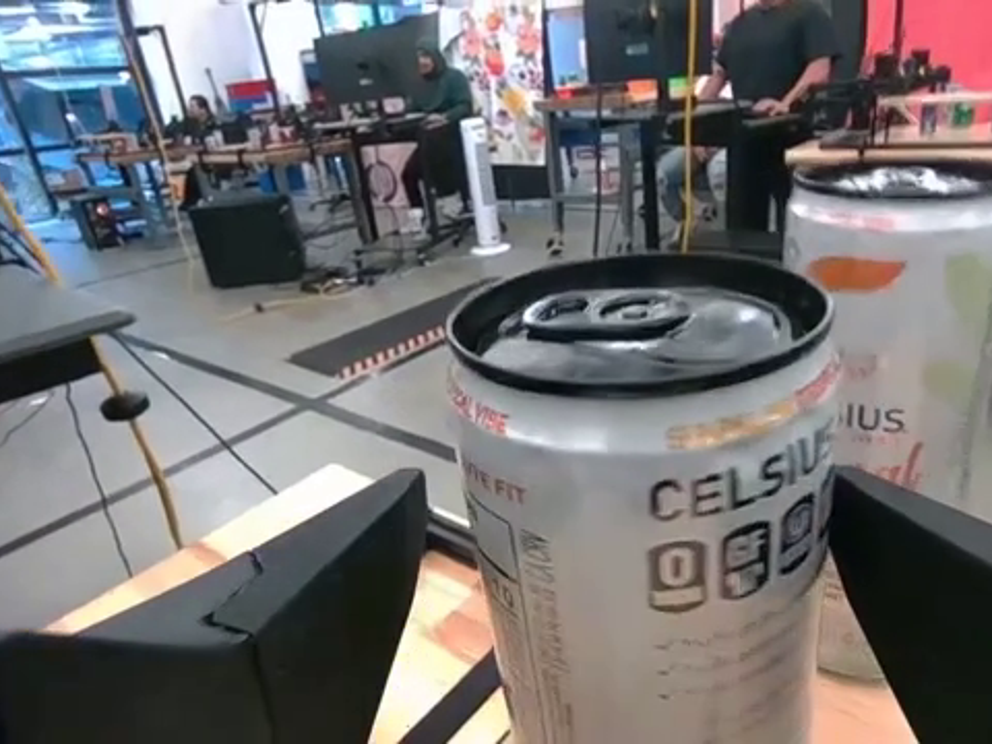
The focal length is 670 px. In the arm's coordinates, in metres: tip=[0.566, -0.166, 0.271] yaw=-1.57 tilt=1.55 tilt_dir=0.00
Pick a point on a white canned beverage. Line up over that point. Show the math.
White canned beverage: pixel (645, 370)
Where the gripper would land: (633, 490)
Gap right in the picture ≈ 0.002 m
Gap up in the picture ≈ -0.019 m (measured in the arm's xy plane; from this camera angle, the point appears above the landing spot)
Picture right, in the arm's axes = (cos(yaw), sin(yaw)) = (cos(-1.57), sin(-1.57)) = (0.001, -1.000)
Picture up, in the arm's axes = (-sin(yaw), cos(yaw)) = (1.000, 0.001)
Move = gap right × picture right + gap up × picture up = 0.002 × (0.001, -1.000) + (-0.019) × (1.000, 0.001) = (-0.019, -0.002) m
Goal = tip + move = (0.566, -0.166) + (-0.019, -0.002) = (0.547, -0.168) m
Length of the move = √((-0.019)² + (-0.002)²) = 0.019 m
Lined up before the move (within 0.02 m)? 0.019 < 0.02, so yes
